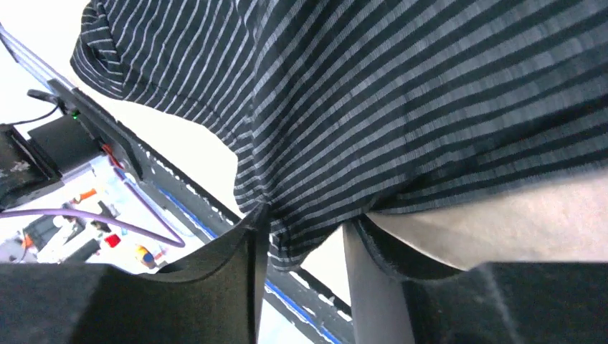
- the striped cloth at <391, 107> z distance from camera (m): 0.091
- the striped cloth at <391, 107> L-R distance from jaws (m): right: 0.026
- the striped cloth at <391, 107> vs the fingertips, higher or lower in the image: higher
